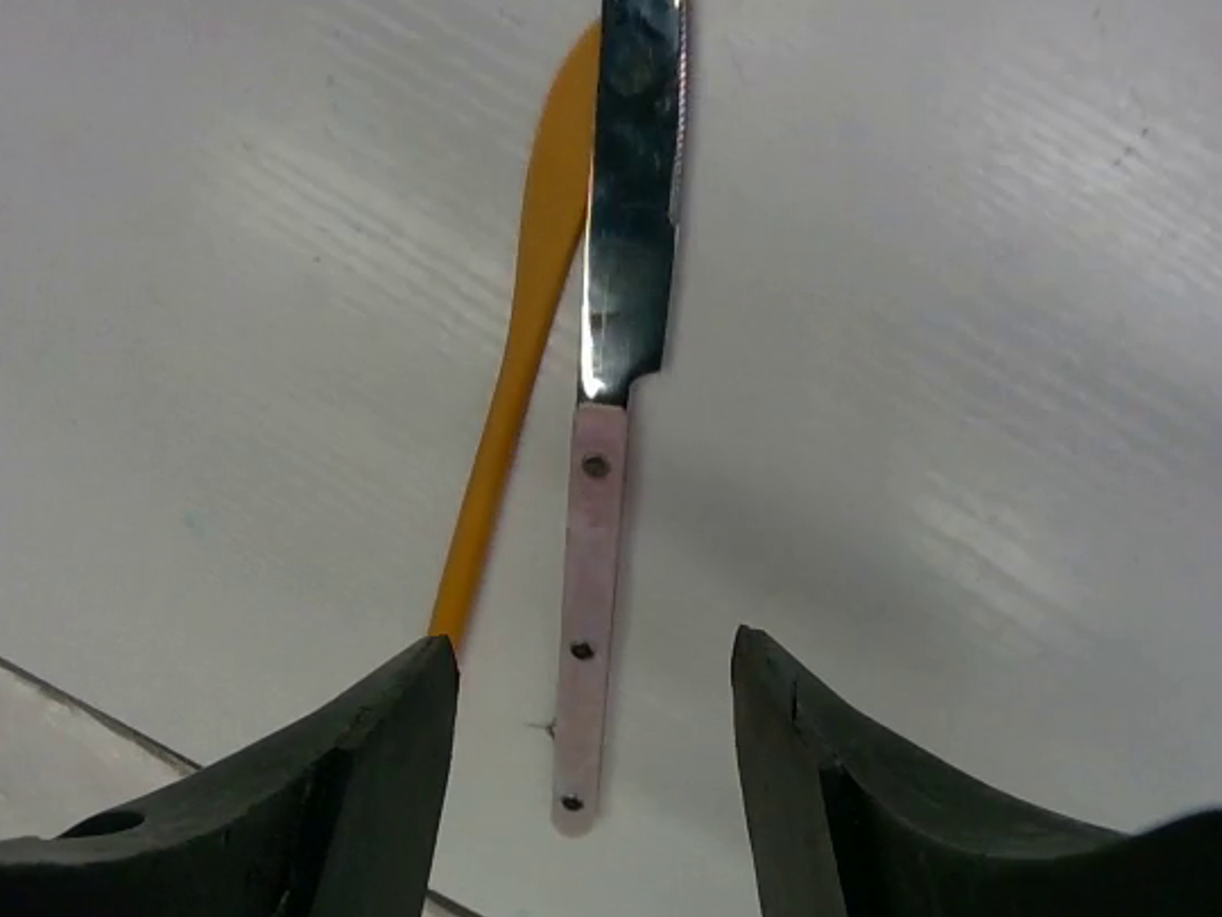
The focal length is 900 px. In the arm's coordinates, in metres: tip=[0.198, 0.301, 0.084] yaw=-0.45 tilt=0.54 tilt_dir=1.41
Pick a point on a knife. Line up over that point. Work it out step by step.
Knife: pixel (643, 16)
Spot straight below the gripper: (646, 529)
Offset right in the image ≈ 0.001 m
Offset up in the image ≈ 0.101 m
Image right, in the arm's axes = (cos(yaw), sin(yaw)) = (cos(-0.45), sin(-0.45)) = (0.900, -0.435)
Image up, in the arm's axes = (-sin(yaw), cos(yaw)) = (0.435, 0.900)
Move = offset right × image right + offset up × image up = 0.001 × (0.900, -0.435) + 0.101 × (0.435, 0.900) = (0.045, 0.090) m
Target = tip + move = (0.198, 0.301) + (0.045, 0.090) = (0.243, 0.391) m
Length of the move = √(0.045² + 0.090²) = 0.101 m
Lined up to begin with (within 0.02 m)? 0.101 ≥ 0.02, so no
